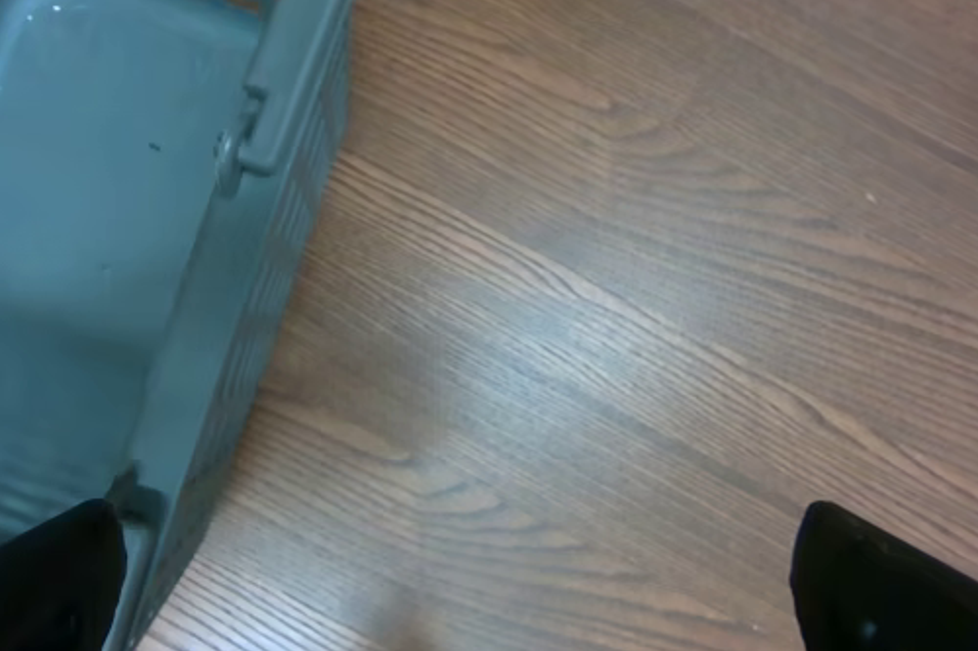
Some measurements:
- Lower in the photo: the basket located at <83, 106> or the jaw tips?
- The jaw tips are lower in the photo.
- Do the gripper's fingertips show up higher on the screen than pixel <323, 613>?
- Yes.
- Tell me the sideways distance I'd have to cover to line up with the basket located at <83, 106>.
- For the basket located at <83, 106>: 24.0cm left.
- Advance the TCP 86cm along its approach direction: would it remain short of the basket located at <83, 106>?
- no
